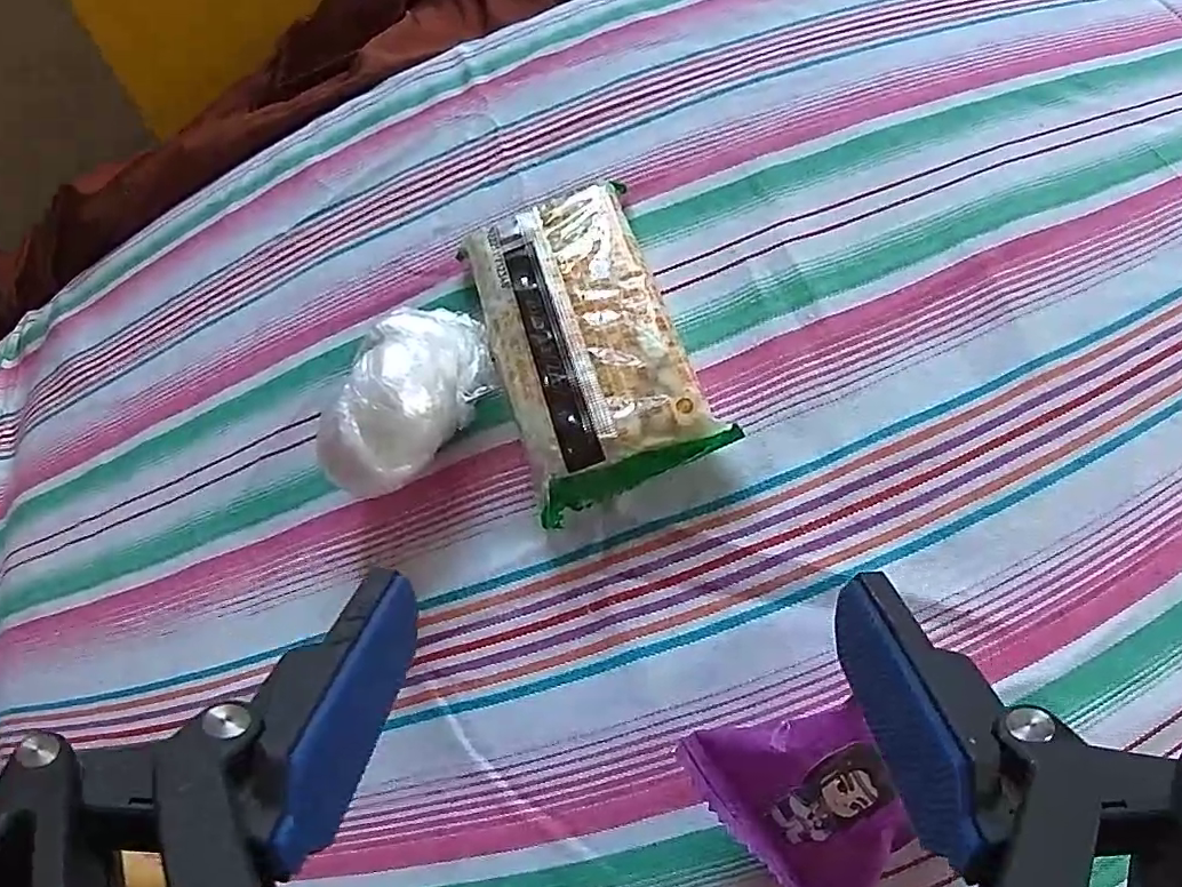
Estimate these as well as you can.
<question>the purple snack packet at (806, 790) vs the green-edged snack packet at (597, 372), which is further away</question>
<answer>the green-edged snack packet</answer>
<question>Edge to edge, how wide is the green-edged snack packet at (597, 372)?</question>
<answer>0.048 m</answer>
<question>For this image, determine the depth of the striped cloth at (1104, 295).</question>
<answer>0.173 m</answer>
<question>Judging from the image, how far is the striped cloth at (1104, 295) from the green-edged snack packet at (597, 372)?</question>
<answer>0.154 m</answer>
